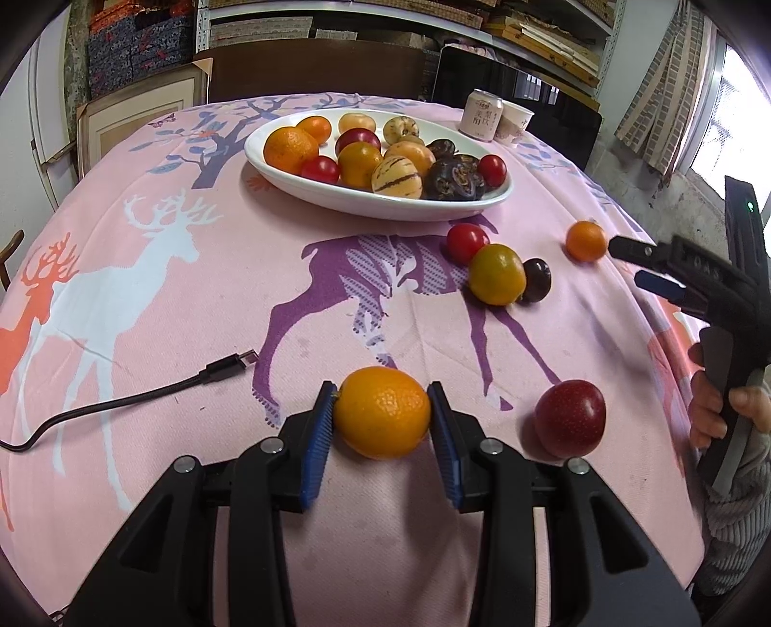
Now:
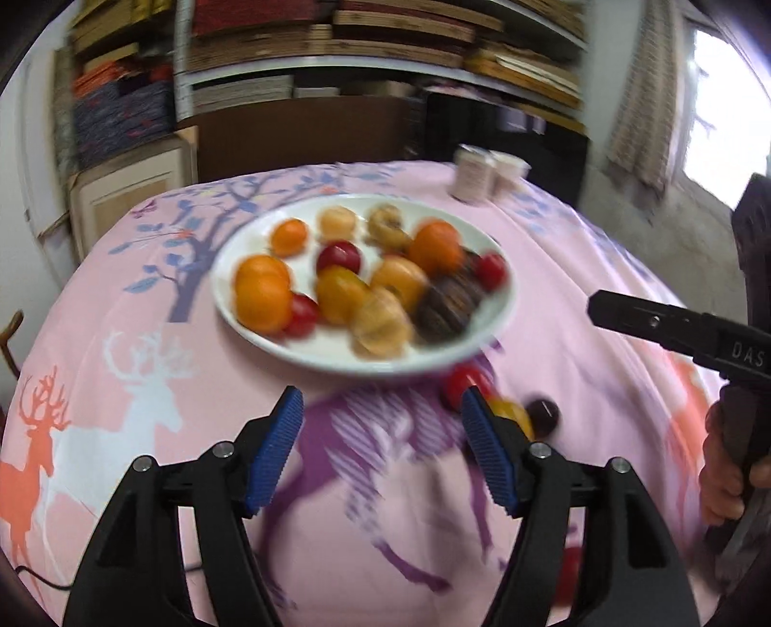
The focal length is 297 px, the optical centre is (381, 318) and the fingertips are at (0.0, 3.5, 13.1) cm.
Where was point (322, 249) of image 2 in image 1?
[344, 135]
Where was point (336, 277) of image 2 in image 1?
[358, 146]
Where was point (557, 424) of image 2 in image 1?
[549, 288]
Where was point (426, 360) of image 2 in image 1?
[435, 205]
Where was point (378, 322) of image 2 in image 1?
[394, 175]
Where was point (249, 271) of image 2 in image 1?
[281, 132]
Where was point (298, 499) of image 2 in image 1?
[307, 315]
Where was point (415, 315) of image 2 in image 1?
[425, 182]
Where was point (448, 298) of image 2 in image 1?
[456, 174]
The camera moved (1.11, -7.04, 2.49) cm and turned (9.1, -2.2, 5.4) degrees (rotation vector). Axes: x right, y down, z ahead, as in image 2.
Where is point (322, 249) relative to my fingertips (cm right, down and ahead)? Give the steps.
Same point in image 1: (344, 135)
Lens distortion: too large to triangulate
Depth by eye ≈ 22.7 cm
Right of the camera ≈ -4.6 cm
Down from the camera ≈ -5.4 cm
Offset = (right, down, depth) − fingertips = (-4.6, -5.4, 22.7) − (0.0, 3.5, 13.1) = (-4.6, -8.9, 9.6) cm
If I closed now, would that point be between the fingertips? no
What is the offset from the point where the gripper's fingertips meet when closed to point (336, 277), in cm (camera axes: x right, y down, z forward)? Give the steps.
Same point in image 1: (358, 146)
Lens distortion: too large to triangulate
Depth by eye ≈ 19.8 cm
Right of the camera = (x − centre x) × depth / focal length = (336 − 381) × 19.8 / 297 = -3.0 cm
Down from the camera = (y − centre y) × depth / focal length = (277 − 318) × 19.8 / 297 = -2.7 cm
Offset = (right, down, depth) − fingertips = (-3.0, -2.7, 19.8) − (0.0, 3.5, 13.1) = (-3.0, -6.2, 6.7) cm
If I closed now, would that point be between the fingertips? no
